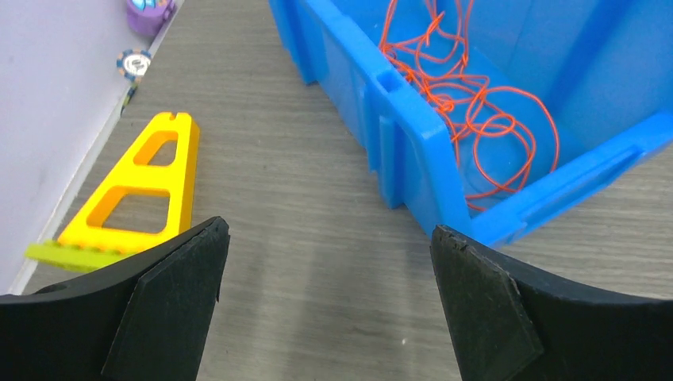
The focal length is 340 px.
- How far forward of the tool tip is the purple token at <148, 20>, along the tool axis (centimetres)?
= 31
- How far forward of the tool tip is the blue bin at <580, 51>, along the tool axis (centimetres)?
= 11
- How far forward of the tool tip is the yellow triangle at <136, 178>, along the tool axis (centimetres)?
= 9
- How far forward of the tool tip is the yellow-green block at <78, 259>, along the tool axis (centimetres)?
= 2
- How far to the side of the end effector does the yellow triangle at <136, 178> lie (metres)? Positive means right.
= -0.15
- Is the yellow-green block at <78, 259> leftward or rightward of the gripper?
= left
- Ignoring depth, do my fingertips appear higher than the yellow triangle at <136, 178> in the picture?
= no
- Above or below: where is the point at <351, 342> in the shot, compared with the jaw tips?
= below
